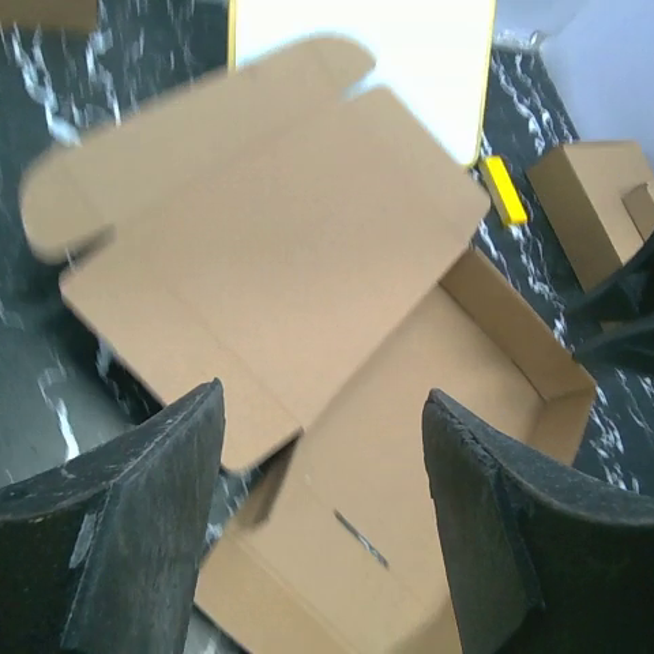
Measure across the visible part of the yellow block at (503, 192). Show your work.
Real size: about 9.1 cm
Endpoints: (487, 156), (517, 223)
Size in the image = sqrt((517 - 487)^2 + (223 - 156)^2) = 73 px
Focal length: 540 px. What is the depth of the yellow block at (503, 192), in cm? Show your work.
Distance from the camera = focal length * real size / size in the image = 540 * 9.1 / 73 = 67.3 cm
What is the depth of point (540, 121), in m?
0.756
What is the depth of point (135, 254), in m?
0.347
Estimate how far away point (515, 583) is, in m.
0.073
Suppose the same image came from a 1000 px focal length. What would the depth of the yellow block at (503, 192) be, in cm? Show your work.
Distance from the camera = focal length * real size / size in the image = 1000 * 9.1 / 73 = 124.7 cm
